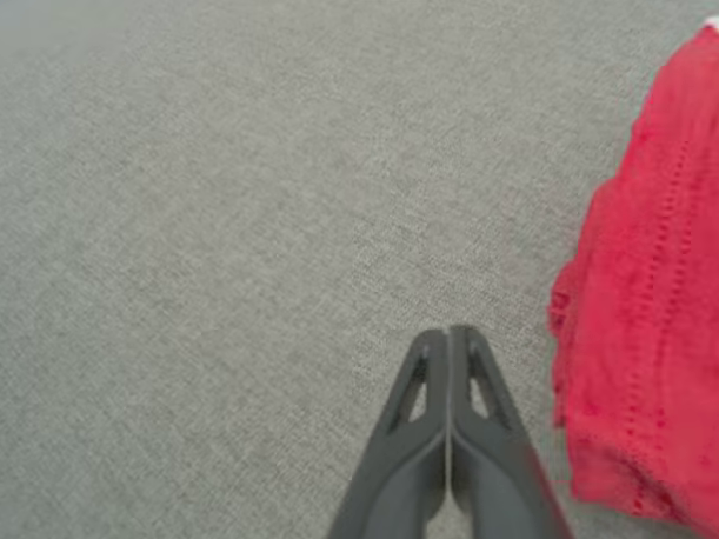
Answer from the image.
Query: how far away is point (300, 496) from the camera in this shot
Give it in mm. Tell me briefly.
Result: Depth: 152 millimeters.
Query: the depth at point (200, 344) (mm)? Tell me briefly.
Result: About 190 millimeters from the camera.
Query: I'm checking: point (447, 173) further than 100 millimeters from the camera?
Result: yes
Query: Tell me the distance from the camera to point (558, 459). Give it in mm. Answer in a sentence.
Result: That's 136 millimeters.
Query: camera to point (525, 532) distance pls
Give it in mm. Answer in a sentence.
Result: It's roughly 64 millimeters from the lens.
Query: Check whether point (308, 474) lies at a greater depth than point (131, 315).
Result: no
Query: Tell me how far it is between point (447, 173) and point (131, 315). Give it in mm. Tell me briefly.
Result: ~120 millimeters
